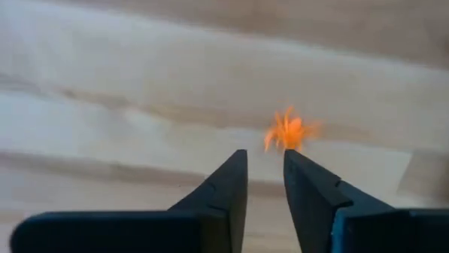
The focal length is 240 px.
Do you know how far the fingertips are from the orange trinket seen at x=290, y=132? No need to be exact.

0.05 meters

